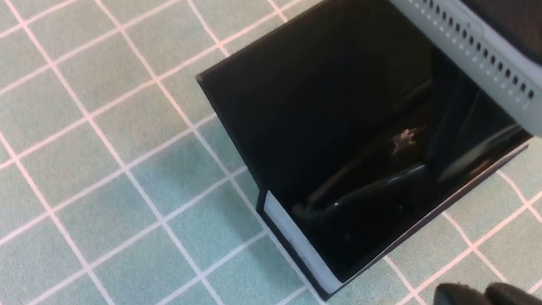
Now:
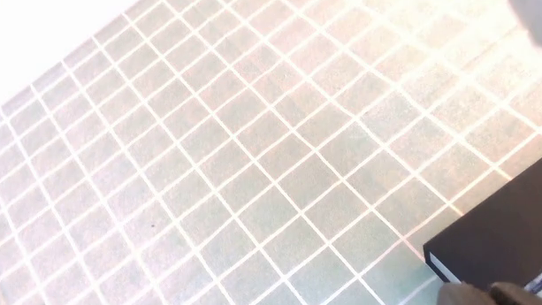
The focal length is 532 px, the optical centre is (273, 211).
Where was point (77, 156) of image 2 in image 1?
out of view
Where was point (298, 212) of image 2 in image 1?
[84, 115]
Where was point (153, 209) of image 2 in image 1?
out of view
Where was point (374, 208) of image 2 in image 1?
[196, 128]
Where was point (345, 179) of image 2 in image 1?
[160, 80]
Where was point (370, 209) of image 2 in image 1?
[191, 128]
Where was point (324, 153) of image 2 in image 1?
[134, 35]
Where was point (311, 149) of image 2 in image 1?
[115, 26]
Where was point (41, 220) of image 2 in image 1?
out of view
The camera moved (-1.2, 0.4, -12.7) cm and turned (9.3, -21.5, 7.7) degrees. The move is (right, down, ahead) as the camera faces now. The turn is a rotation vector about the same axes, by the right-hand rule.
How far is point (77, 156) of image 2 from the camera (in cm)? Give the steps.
Same point in image 1: out of view, so can't triangulate
Depth ≈ 59.9 cm
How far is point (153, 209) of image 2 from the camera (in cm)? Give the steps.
Same point in image 1: out of view, so can't triangulate
Depth ≈ 53.2 cm
